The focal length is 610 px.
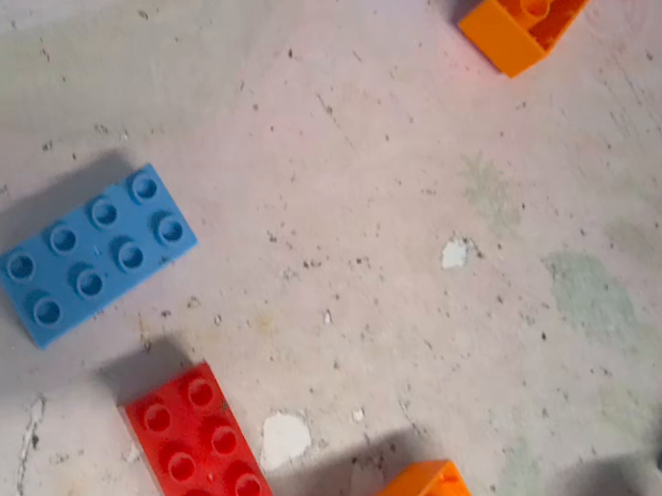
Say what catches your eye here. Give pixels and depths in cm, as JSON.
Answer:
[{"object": "long red brick", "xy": [207, 479], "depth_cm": 19.2}]

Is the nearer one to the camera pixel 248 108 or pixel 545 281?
pixel 248 108

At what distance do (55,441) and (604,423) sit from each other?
8.66 inches

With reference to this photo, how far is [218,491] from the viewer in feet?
0.63

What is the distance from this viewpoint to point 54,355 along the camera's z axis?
192mm

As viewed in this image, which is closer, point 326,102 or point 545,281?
point 326,102

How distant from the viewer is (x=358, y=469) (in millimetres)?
237

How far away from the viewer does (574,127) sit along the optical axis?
0.31m

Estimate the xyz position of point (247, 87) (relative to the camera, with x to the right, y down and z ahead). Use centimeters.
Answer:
(-3.5, -5.9, 24.3)

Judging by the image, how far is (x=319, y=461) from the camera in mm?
230

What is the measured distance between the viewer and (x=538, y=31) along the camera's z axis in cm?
28.8

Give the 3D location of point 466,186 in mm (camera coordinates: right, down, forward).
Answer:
(50, -23, 280)

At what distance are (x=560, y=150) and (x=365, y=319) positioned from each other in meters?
0.12

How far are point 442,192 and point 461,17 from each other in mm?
76

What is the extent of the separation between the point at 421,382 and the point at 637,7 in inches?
7.95

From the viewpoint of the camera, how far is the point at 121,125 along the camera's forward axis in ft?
0.71

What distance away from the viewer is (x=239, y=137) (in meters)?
0.24

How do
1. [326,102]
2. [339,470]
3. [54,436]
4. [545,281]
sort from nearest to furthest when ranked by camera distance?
[54,436]
[339,470]
[326,102]
[545,281]
